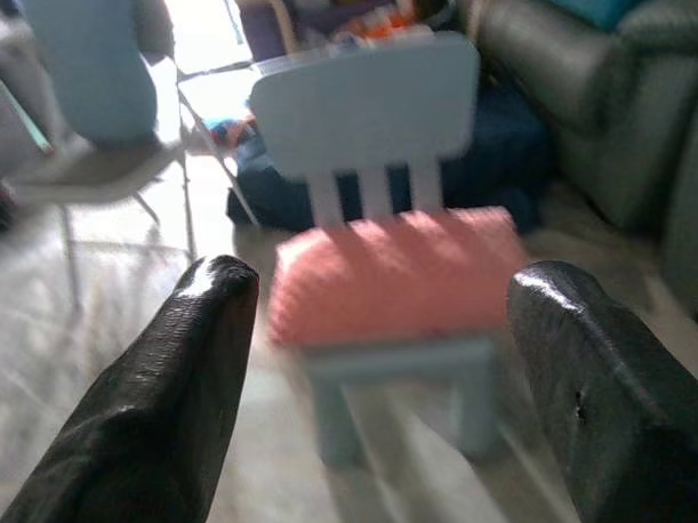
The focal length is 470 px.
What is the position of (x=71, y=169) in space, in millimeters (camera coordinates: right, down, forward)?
(-631, -209, 1054)

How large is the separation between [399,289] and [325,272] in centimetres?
12.0

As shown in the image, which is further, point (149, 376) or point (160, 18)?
point (160, 18)

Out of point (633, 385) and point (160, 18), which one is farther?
point (160, 18)

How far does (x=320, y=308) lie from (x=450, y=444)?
391 millimetres

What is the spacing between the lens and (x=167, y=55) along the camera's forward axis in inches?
41.03

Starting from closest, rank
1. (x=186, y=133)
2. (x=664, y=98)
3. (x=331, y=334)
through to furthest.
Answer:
(x=331, y=334)
(x=664, y=98)
(x=186, y=133)

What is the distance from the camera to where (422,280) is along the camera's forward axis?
688mm

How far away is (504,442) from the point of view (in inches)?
33.25

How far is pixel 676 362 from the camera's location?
64 mm

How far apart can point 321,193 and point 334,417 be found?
382 mm

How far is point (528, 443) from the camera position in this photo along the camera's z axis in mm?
837

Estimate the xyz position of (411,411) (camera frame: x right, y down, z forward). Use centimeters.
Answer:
(12.4, 29.4, 90.9)

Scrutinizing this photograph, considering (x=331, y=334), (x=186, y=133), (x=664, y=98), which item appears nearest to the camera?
(x=331, y=334)

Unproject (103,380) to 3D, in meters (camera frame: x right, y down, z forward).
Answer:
(-0.033, 0.016, 0.063)

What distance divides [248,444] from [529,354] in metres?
0.915

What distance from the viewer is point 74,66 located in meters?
1.026

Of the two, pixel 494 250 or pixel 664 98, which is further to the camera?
pixel 664 98

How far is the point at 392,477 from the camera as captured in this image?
82.7cm

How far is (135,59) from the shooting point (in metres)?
1.034

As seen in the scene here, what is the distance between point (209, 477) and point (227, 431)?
12 millimetres

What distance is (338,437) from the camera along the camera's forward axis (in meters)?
0.817

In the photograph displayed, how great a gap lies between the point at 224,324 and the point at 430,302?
60.7cm
